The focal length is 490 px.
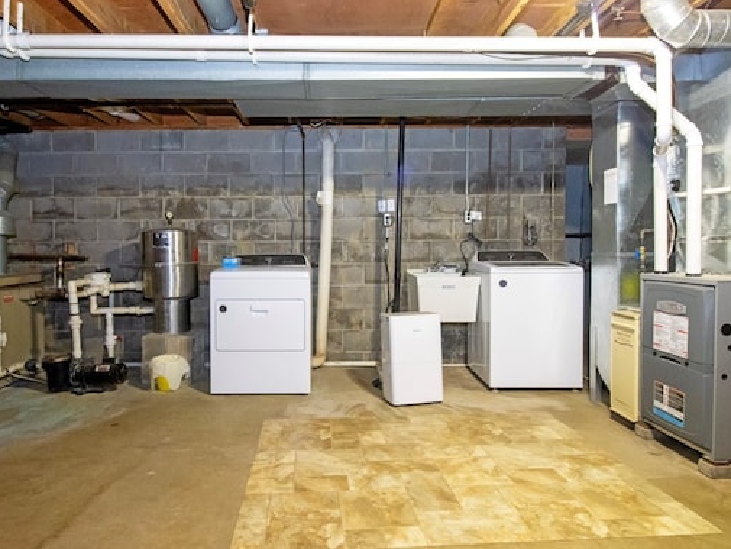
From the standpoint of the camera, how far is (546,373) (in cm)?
353

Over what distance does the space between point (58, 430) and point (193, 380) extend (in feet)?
3.77

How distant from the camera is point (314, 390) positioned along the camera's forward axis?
11.5ft

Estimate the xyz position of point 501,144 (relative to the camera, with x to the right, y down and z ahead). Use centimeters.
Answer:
(117, -113, 428)

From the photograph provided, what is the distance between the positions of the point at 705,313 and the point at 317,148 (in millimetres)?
2977

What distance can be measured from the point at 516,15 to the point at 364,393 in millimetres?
2465

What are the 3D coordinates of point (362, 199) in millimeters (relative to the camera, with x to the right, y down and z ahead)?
(-34, -655, 4216)

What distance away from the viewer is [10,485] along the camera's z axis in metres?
2.01

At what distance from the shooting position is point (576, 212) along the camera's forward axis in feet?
18.1

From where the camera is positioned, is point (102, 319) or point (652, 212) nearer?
point (652, 212)

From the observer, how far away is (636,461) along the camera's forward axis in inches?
95.8

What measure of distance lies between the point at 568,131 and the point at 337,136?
2075 mm

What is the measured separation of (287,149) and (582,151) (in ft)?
9.94

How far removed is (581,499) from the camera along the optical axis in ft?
6.66

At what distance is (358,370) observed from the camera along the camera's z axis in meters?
4.10

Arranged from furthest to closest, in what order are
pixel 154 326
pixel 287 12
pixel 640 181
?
pixel 154 326 → pixel 640 181 → pixel 287 12

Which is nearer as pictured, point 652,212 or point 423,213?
point 652,212

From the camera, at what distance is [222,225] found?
13.6ft

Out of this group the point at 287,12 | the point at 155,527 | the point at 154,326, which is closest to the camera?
the point at 155,527

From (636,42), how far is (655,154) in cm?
59

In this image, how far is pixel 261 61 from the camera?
2.50 meters

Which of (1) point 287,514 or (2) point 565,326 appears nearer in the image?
(1) point 287,514

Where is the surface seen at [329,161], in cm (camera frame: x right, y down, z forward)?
(-31, -93, 398)
